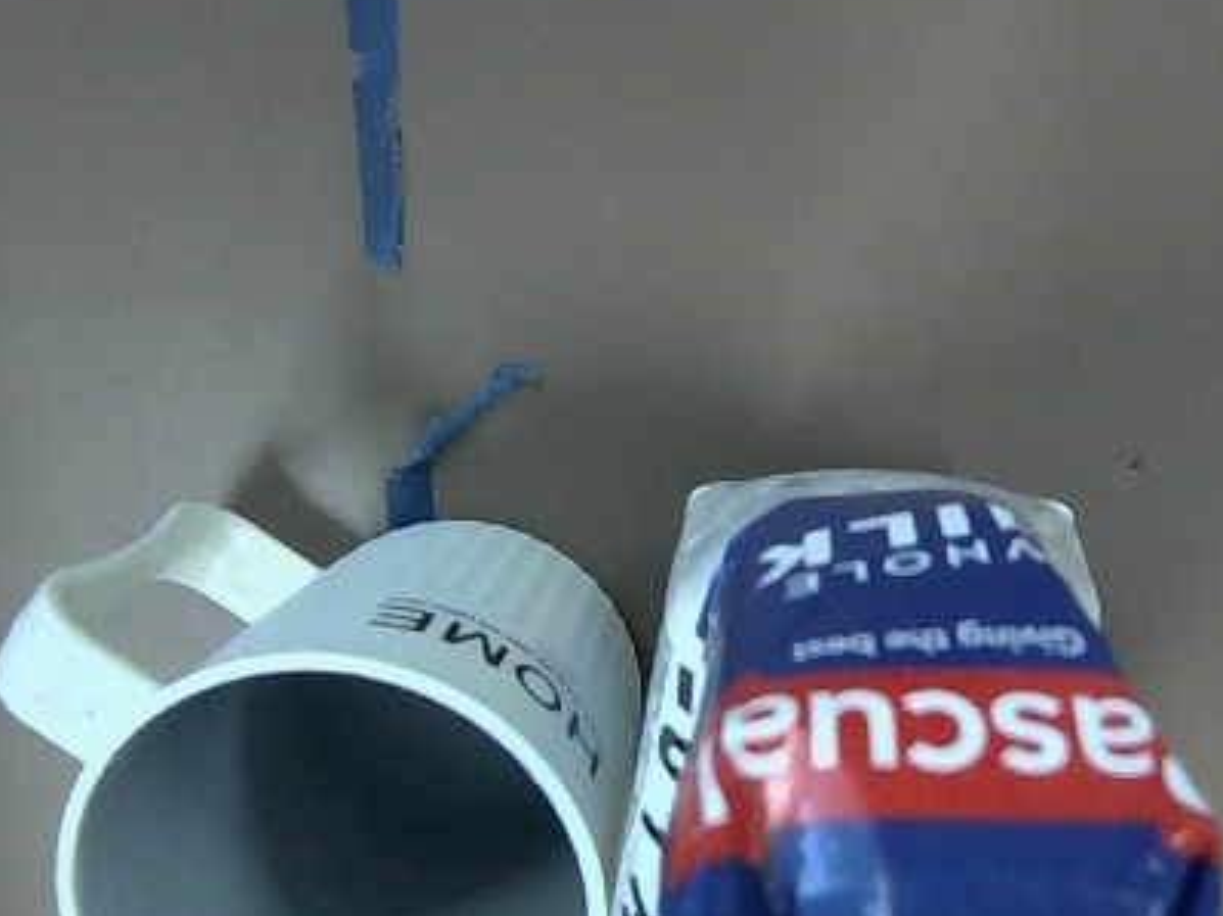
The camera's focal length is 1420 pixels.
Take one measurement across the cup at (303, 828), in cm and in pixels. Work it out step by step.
Actual span: about 8.1 cm
Edges: (66, 815), (613, 847)
Apparent span = sqrt((613 - 66)^2 + (847 - 815)^2) = 548 px
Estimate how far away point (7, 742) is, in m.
0.31
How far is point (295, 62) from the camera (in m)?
0.28
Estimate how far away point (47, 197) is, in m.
0.28
